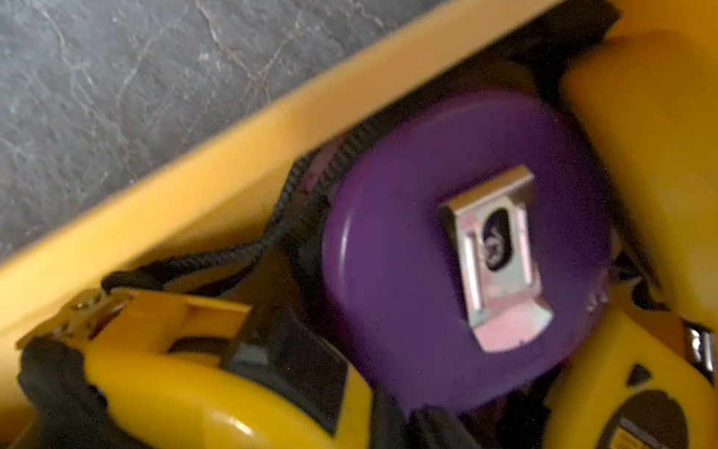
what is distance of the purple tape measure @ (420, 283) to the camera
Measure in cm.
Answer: 10.6
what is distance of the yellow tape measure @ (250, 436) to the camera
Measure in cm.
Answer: 6.7
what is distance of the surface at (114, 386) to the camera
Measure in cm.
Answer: 6.7
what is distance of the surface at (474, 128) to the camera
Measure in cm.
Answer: 10.2
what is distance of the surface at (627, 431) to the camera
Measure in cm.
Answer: 14.5
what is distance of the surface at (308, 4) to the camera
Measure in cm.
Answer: 12.1
